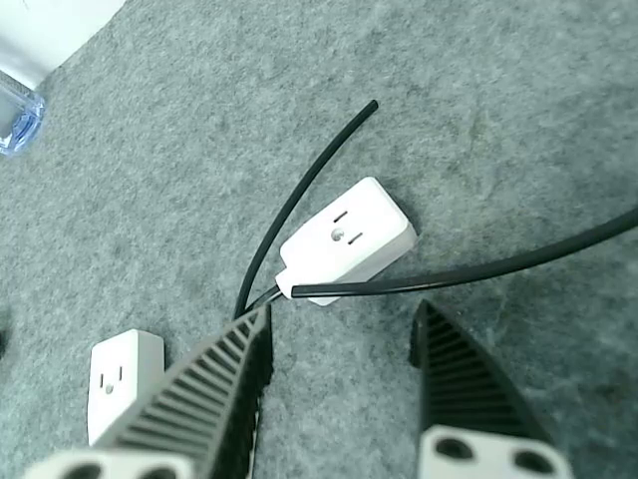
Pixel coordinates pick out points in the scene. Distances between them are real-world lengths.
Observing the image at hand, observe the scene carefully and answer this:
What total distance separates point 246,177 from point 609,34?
0.554ft

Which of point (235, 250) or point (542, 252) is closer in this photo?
point (542, 252)

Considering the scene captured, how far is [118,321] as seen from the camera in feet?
0.808

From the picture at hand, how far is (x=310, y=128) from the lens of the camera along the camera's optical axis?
0.750 feet

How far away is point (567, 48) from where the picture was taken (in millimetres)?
179

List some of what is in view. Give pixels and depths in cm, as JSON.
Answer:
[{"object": "white outlet", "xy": [348, 240], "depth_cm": 17.3}]

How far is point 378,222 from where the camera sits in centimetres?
17.1

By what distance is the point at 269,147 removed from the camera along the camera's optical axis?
238 millimetres

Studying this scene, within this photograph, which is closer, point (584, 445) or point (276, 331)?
point (584, 445)

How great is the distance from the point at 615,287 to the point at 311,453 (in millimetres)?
119

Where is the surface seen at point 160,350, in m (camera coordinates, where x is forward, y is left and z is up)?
(0.217, 0.071, -0.055)

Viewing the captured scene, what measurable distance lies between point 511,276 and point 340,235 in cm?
6.3

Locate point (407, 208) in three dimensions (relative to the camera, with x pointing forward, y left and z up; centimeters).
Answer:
(18.7, -4.0, 1.2)

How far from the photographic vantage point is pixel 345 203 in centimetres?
17.8

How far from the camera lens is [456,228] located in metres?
0.175

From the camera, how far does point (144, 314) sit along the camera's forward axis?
0.239 metres

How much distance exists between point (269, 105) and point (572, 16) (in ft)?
0.474
